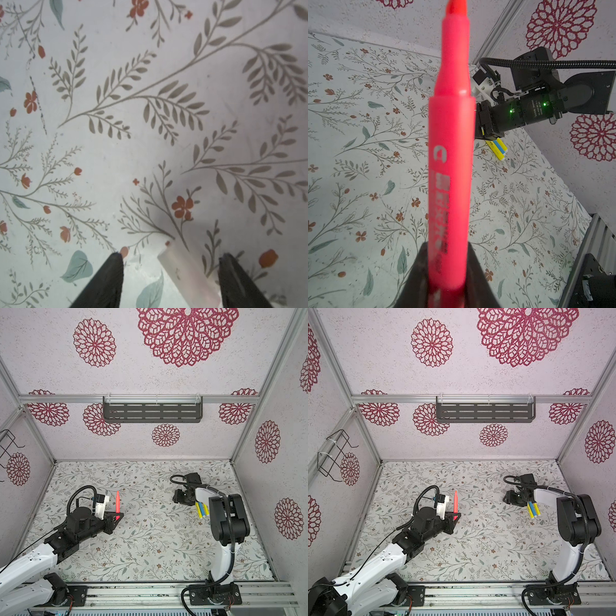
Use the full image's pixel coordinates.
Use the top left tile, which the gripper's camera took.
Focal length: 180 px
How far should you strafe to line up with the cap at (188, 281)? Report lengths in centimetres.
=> right by 1.1 centimetres
